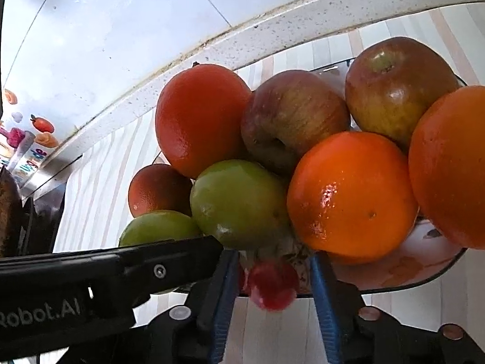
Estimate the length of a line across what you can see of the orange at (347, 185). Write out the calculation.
Real size ≈ 5.9 cm
Opposite edges: (335, 134), (365, 262)
Apparent size = sqrt((365 - 335)^2 + (262 - 134)^2) = 131 px
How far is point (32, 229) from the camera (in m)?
0.42
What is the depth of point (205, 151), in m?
0.18
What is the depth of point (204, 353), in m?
0.06
